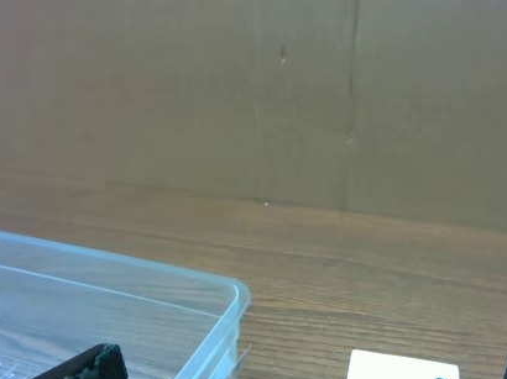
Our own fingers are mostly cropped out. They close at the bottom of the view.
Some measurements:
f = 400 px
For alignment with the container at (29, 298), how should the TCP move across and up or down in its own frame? left: 26.3 cm, then down: 14.9 cm
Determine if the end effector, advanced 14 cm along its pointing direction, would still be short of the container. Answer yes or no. yes
